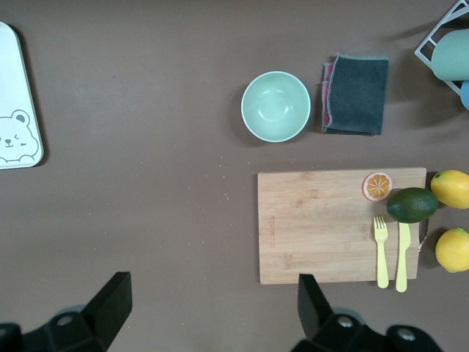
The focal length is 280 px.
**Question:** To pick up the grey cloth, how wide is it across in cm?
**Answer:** 12.0

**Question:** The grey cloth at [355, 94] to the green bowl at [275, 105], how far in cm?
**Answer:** 14.8

